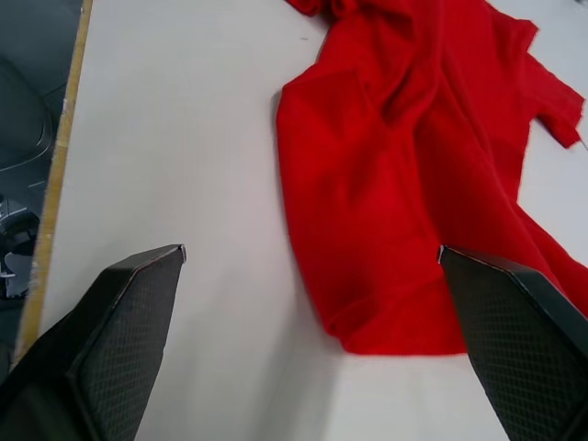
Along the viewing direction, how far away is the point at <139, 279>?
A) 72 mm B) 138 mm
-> A)
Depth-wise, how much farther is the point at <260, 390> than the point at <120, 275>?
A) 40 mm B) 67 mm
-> A)
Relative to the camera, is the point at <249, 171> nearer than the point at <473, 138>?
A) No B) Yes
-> B)
